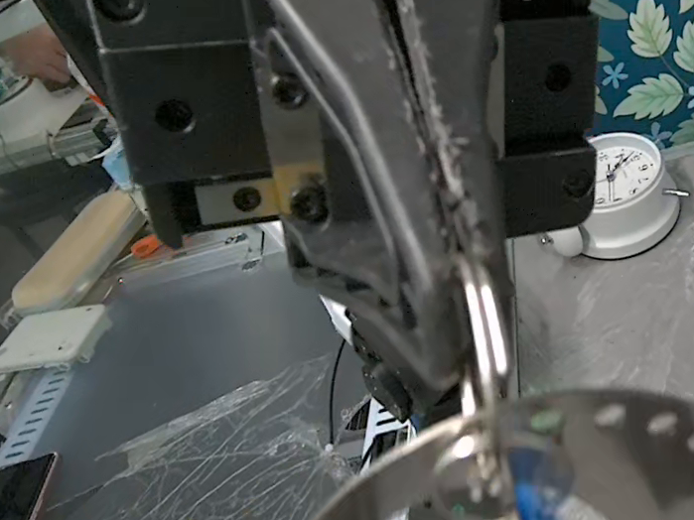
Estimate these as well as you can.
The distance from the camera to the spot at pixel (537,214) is 6.1 in.
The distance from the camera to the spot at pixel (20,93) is 48.8 in.
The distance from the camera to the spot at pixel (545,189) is 6.0 in.
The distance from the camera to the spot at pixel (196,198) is 6.4 in.
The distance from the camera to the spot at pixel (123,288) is 34.1 in.
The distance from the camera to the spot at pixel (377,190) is 3.4 in.
